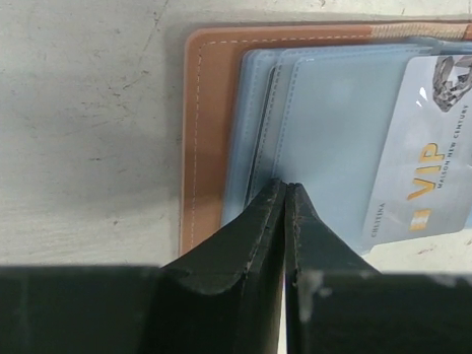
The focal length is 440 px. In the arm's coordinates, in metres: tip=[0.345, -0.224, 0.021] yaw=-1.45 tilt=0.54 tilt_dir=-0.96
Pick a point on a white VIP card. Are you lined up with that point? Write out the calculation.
White VIP card: pixel (456, 86)
Spot straight below the gripper: (268, 166)
Error right in the picture: about 0.069 m
Error up in the picture: about 0.023 m
Picture right, in the arm's axes = (cos(yaw), sin(yaw)) = (cos(-1.45), sin(-1.45)) = (0.121, -0.993)
Picture up, in the arm's axes = (-sin(yaw), cos(yaw)) = (0.993, 0.121)
Move = error right * picture right + error up * picture up = 0.069 * (0.121, -0.993) + 0.023 * (0.993, 0.121) = (0.031, -0.066) m
New position = tip + move = (0.345, -0.224) + (0.031, -0.066) = (0.376, -0.290) m
Length of the move = sqrt(0.031^2 + (-0.066)^2) = 0.073 m
Lined up (within 0.02 m)? 0.073 >= 0.02, so no
